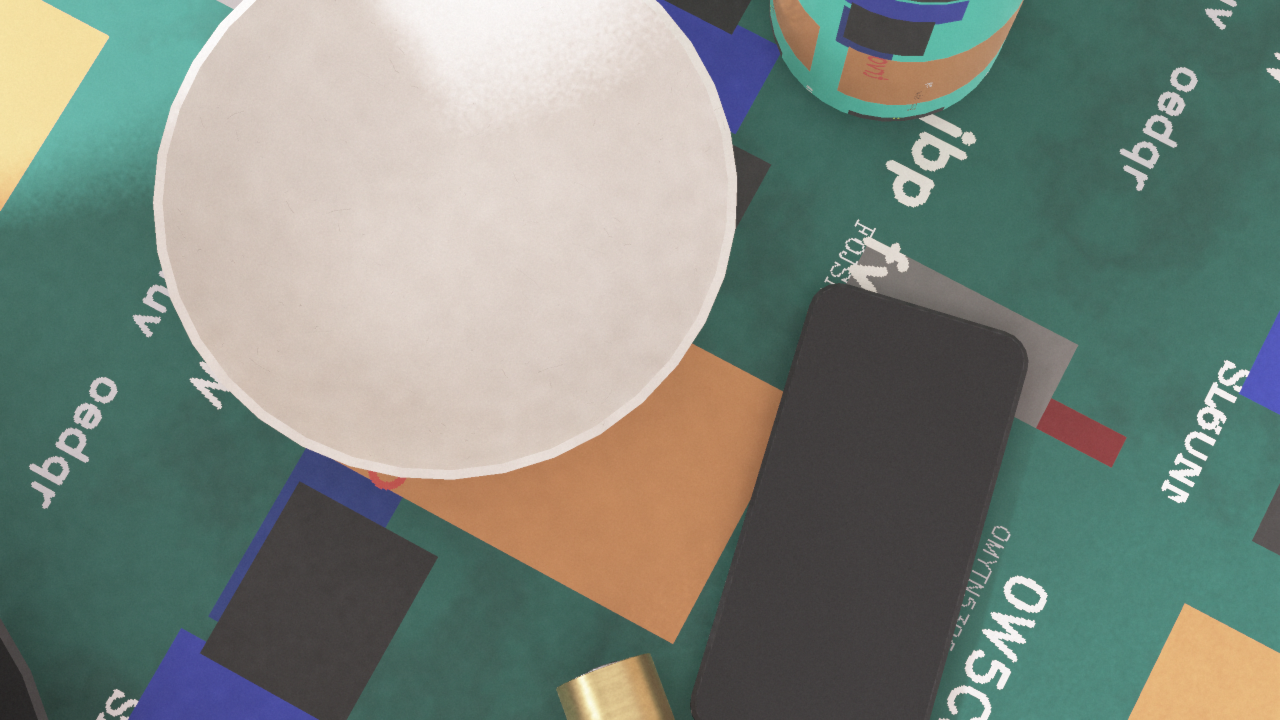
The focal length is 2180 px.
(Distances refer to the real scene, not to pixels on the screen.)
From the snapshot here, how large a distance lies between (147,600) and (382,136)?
0.18 m

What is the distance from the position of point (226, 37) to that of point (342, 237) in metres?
0.08

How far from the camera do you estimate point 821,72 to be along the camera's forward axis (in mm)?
742

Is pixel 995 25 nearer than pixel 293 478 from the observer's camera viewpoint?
Yes

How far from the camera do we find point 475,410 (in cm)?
73.2

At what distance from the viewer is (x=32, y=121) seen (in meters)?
0.77

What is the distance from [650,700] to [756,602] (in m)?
0.05

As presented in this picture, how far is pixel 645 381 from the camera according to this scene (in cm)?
69.0

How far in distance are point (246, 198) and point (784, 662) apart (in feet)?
0.79

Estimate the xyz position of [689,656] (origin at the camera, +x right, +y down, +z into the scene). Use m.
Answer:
(0.017, 0.100, 0.732)

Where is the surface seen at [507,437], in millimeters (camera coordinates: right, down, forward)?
(-43, 25, 713)

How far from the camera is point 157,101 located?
2.534 feet

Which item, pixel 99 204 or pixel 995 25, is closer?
pixel 995 25

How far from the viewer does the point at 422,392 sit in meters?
0.74

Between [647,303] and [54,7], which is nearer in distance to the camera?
[647,303]

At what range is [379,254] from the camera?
0.76m

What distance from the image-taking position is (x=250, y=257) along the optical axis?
0.73 metres
